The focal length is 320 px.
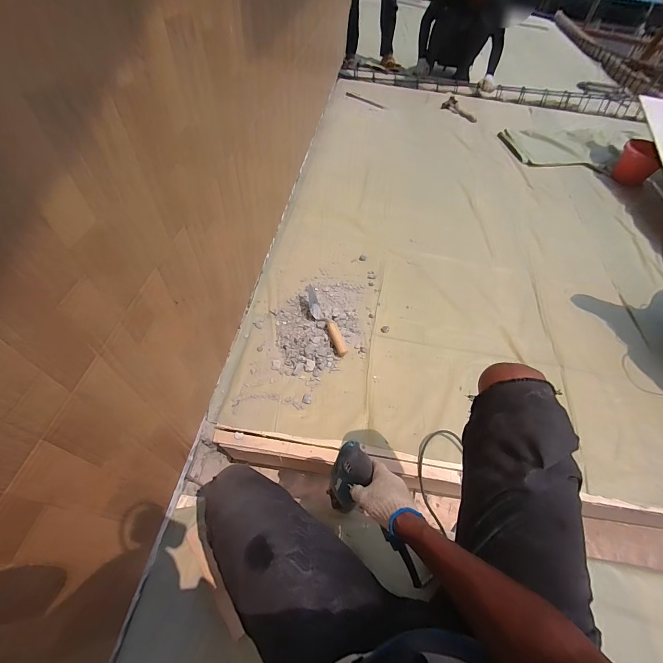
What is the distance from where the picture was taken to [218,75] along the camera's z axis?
0.550 metres

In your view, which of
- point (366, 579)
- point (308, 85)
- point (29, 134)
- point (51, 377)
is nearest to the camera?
point (29, 134)

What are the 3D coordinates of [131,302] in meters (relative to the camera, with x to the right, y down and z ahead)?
(-0.262, -0.038, 0.423)

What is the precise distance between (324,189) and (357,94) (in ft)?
3.514

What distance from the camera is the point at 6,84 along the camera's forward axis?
0.243 m

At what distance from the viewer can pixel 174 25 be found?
1.371 feet

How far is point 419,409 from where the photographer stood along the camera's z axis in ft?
3.133

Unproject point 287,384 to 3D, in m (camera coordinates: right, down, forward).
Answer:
(-0.131, 0.159, 0.969)

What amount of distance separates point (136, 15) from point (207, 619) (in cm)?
96.9

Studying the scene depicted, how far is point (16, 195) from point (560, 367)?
1.305 meters

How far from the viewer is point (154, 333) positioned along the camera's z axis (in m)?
0.482

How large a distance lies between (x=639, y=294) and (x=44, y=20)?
1.792 meters

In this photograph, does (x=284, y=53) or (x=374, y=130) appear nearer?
(x=284, y=53)

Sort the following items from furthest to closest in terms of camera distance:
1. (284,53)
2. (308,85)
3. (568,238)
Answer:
(568,238)
(308,85)
(284,53)

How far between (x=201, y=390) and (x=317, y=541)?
1.221 ft

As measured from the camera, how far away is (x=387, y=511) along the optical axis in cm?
52.3

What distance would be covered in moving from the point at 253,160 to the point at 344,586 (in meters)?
0.879

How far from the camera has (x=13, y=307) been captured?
0.880 feet

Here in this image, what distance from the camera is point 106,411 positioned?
1.317 feet

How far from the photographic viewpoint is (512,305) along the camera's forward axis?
4.014 feet

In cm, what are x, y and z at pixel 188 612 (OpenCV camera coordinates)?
(-28.9, 56.7, 65.1)

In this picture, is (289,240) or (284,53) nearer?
(284,53)
